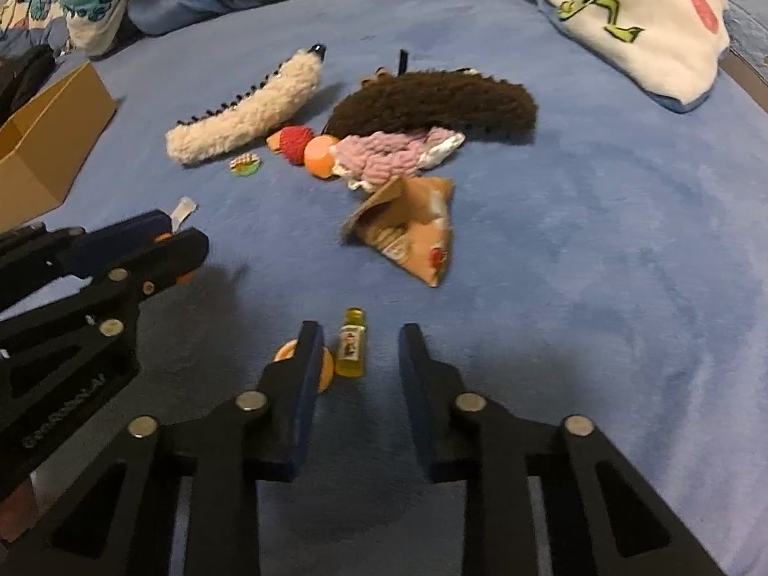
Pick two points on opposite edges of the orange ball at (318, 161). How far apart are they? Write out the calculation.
Actual span: about 2.5 cm
Endpoints: (316, 176), (323, 134)
Apparent span = sqrt((323 - 316)^2 + (176 - 134)^2) = 43 px
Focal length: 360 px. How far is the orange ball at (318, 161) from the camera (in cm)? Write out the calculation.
Depth = focal length * actual span / apparent span = 360 * 2.5 / 43 = 20.9 cm
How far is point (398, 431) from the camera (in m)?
0.121
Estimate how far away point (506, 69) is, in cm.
25.1
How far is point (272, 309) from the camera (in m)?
0.164
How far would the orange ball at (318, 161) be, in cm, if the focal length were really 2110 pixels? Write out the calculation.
Depth = focal length * actual span / apparent span = 2110 * 2.5 / 43 = 122.7 cm
